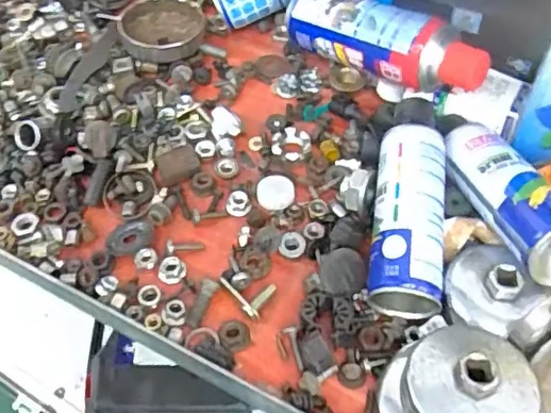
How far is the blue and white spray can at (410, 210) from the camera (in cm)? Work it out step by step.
Endpoints: (412, 98), (406, 320)
Real size ≈ 17.8 cm
Size in the image = sqrt((412 - 406)^2 + (320 - 98)^2) = 222 px
Focal length ≈ 620 px
Depth = focal length * real size / size in the image = 620 * 17.8 / 222 = 49.7 cm
